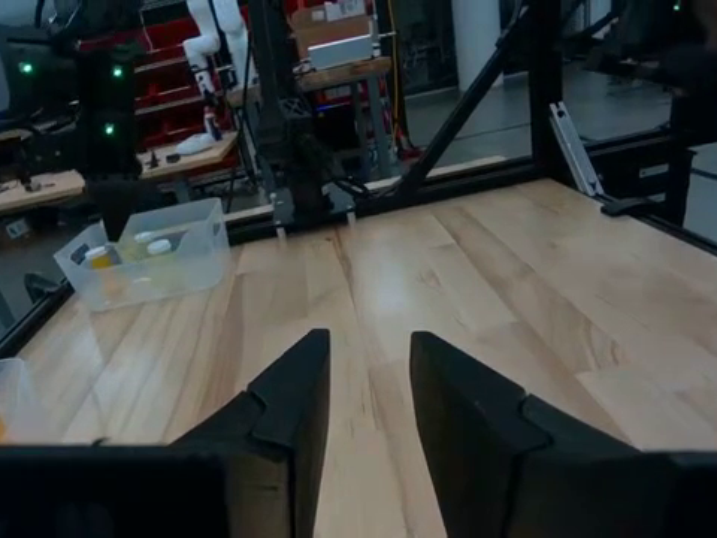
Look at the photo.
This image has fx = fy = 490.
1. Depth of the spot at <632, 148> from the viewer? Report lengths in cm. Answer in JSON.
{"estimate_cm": 74.5}
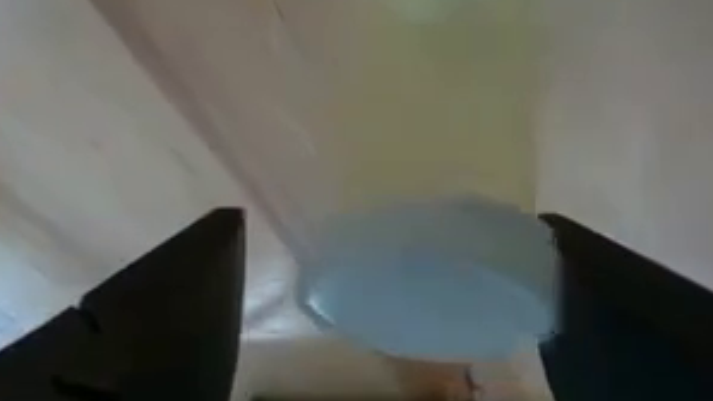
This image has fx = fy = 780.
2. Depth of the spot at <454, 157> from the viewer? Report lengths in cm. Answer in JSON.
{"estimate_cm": 17.2}
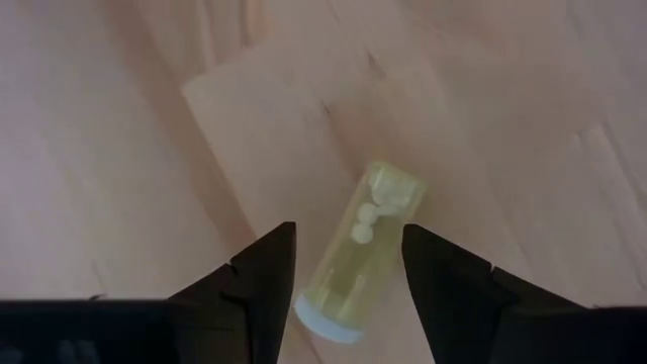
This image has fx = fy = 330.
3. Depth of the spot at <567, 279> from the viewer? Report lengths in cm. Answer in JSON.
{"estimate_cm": 13.6}
